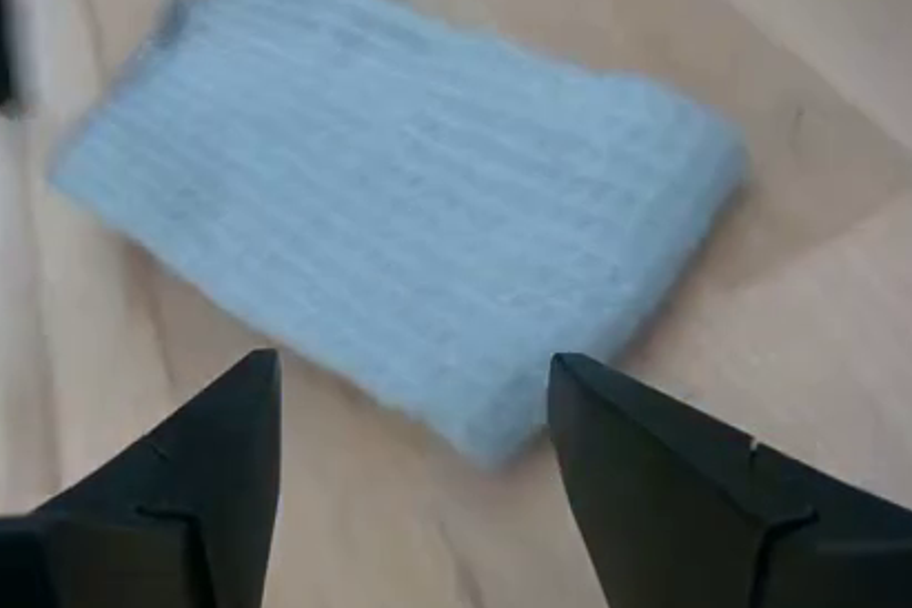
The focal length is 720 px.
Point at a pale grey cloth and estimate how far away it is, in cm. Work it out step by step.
Position in the image: (431, 196)
Edge pixels: (291, 344), (481, 33)
Size in pixels = √((481 − 291)² + (344 − 33)²) = 364 px
Actual size ≈ 10.5 cm
Depth = focal length × actual size ÷ size in pixels = 720 × 10.5 ÷ 364 = 20.8 cm
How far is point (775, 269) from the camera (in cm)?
15.8
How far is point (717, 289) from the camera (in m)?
0.162
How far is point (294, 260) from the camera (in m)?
0.200
